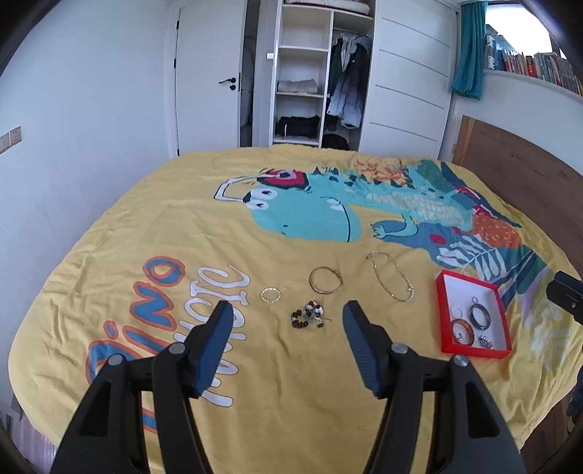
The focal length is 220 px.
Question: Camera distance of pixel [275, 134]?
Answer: approximately 1.606 meters

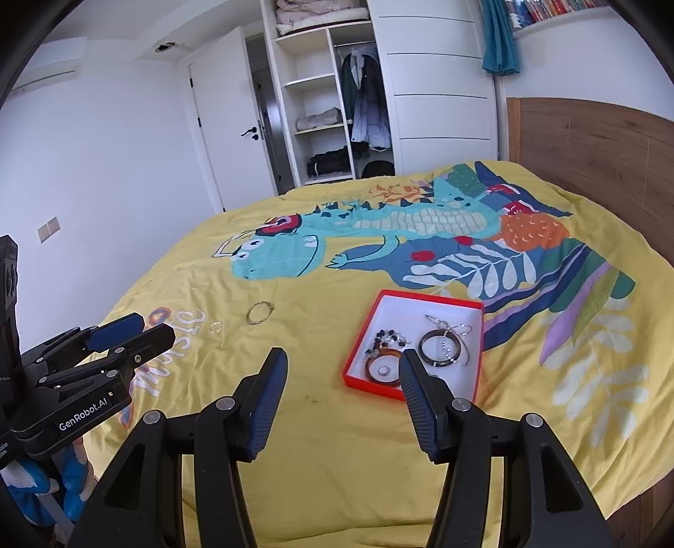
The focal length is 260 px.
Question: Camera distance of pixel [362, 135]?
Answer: approximately 1.471 meters

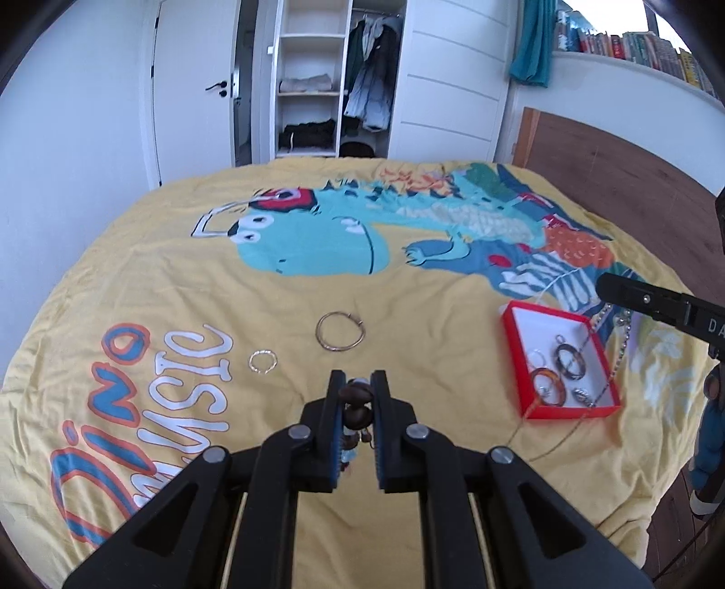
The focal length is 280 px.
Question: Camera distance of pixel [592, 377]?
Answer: approximately 0.354 meters

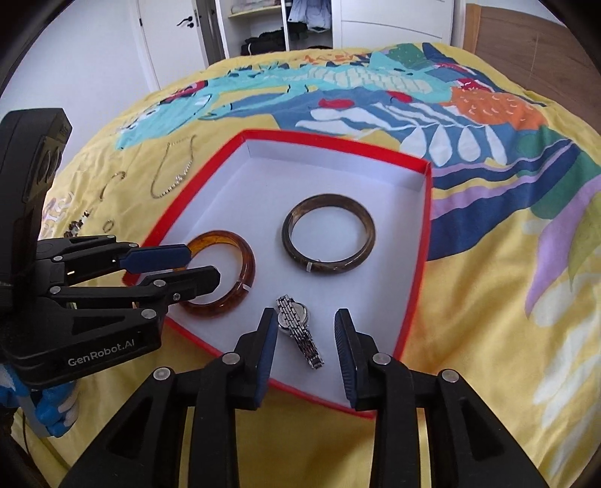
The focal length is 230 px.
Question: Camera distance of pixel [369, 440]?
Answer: approximately 0.101 meters

